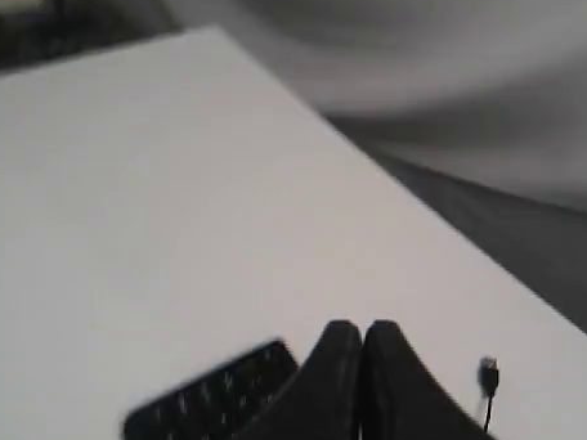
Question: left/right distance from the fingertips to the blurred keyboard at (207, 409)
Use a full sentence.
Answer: In the left-right direction, the blurred keyboard is displaced from the claw by 11.3 cm left.

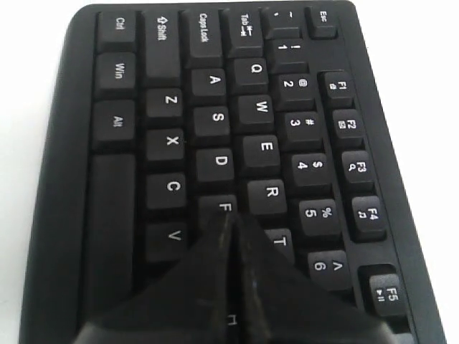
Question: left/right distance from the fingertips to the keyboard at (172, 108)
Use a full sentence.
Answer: In the left-right direction, the keyboard at (172, 108) is displaced from the claw by 2.4 cm left.

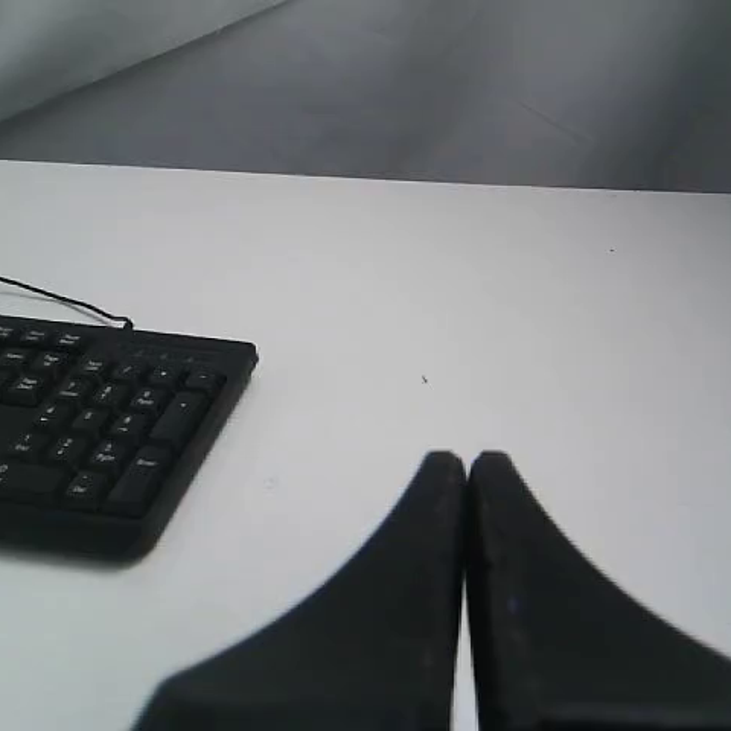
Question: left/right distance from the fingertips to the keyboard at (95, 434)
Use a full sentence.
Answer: In the left-right direction, the keyboard at (95, 434) is displaced from the claw by 16.3 cm left.

